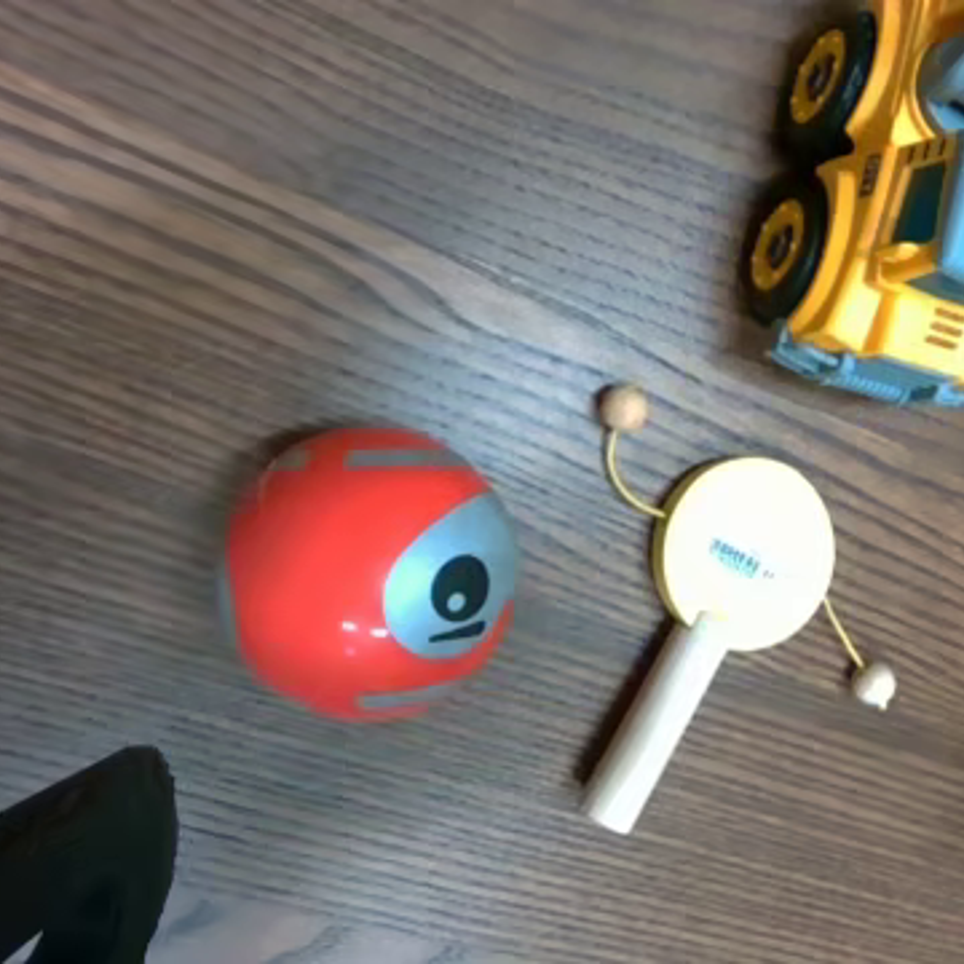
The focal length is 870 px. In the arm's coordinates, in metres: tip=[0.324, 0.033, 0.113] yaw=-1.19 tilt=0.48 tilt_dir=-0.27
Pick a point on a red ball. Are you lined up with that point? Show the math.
Red ball: at (370, 550)
Where the gripper would land: (484, 631)
Gap right in the picture: about -0.020 m
Gap up in the picture: about 0.017 m
Picture right, in the arm's axes = (cos(yaw), sin(yaw)) = (cos(-1.19), sin(-1.19)) = (0.372, -0.928)
Picture up, in the arm's axes = (-sin(yaw), cos(yaw)) = (0.928, 0.372)
Move = gap right * picture right + gap up * picture up = -0.020 * (0.372, -0.928) + 0.017 * (0.928, 0.372) = (0.008, 0.025) m
New position = tip + move = (0.324, 0.033) + (0.008, 0.025) = (0.332, 0.058) m
Length of the move = sqrt(0.008^2 + 0.025^2) = 0.026 m
Lined up (within 0.02 m)? 0.026 >= 0.02, so no
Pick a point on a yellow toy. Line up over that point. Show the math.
Yellow toy: at (930, 242)
Where the gripper would land: (484, 631)
Gap right in the picture: about 0.090 m
Gap up in the picture: about 0.076 m
Picture right, in the arm's axes = (cos(yaw), sin(yaw)) = (cos(-1.19), sin(-1.19)) = (0.372, -0.928)
Picture up, in the arm's axes = (-sin(yaw), cos(yaw)) = (0.928, 0.372)
Move = gap right * picture right + gap up * picture up = 0.090 * (0.372, -0.928) + 0.076 * (0.928, 0.372) = (0.104, -0.055) m
New position = tip + move = (0.324, 0.033) + (0.104, -0.055) = (0.428, -0.022) m
Length of the move = sqrt(0.104^2 + (-0.055)^2) = 0.118 m
Lined up to begin with (within 0.02 m)? 0.118 >= 0.02, so no
